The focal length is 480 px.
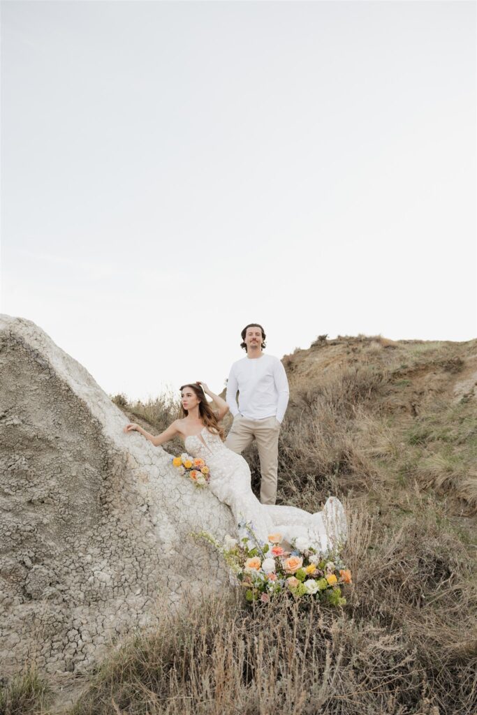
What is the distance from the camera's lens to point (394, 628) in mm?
3441

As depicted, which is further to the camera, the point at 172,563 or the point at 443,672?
the point at 172,563

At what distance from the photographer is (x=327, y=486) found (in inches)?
262

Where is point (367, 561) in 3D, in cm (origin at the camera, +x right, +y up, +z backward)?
(105, -166, -395)

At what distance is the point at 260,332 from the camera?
6281mm

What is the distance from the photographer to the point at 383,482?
21.3 ft

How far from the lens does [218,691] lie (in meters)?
2.30

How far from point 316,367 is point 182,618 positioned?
339 inches

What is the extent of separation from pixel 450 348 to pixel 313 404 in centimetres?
330

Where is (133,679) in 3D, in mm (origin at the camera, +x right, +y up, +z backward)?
(-611, -1876, -2828)

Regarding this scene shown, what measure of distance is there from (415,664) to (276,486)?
3513mm

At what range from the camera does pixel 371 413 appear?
28.0 ft

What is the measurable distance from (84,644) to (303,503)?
3.49 m

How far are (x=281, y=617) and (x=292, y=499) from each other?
3.28m

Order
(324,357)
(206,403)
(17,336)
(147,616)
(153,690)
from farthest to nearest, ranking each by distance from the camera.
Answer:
1. (324,357)
2. (206,403)
3. (17,336)
4. (147,616)
5. (153,690)

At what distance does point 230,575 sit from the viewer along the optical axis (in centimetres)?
397

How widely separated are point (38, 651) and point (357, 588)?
230 cm

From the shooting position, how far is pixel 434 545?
452 centimetres

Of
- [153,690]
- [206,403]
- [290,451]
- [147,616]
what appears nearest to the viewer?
[153,690]

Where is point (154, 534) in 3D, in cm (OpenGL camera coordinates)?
(-68, -144, -395)

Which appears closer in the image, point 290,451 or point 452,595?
point 452,595

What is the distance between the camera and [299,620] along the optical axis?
10.5 ft
